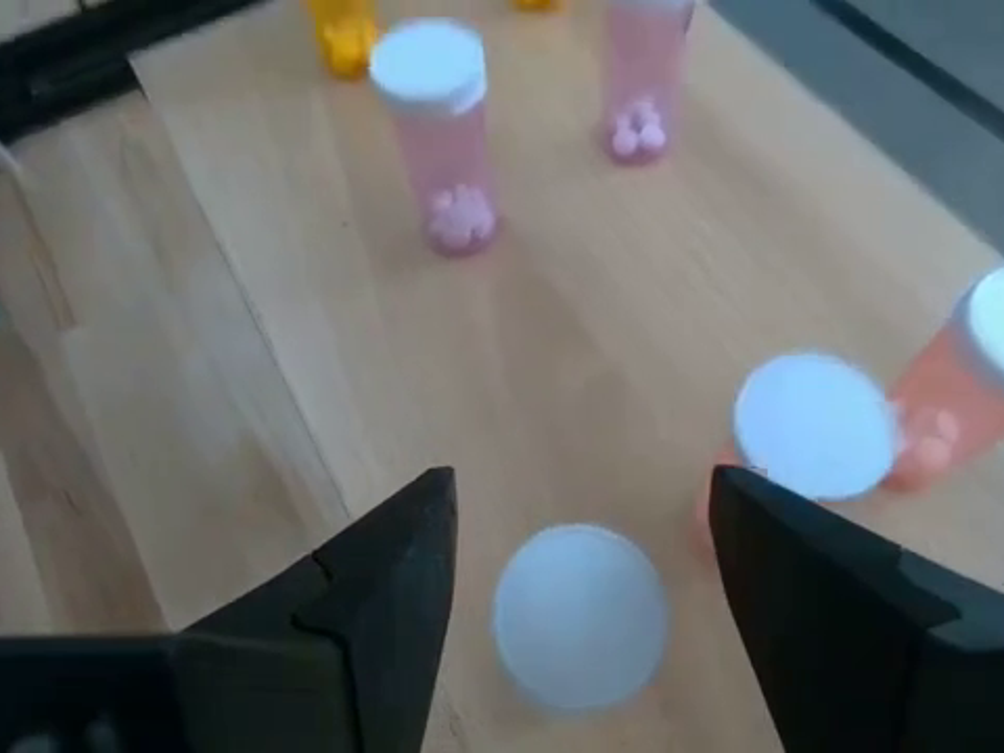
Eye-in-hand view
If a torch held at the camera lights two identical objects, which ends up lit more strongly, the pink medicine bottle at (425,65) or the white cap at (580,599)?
the white cap
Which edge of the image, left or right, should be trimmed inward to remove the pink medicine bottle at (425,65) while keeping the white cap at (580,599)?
left
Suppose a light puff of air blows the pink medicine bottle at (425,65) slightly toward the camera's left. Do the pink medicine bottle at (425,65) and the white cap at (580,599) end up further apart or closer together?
further apart
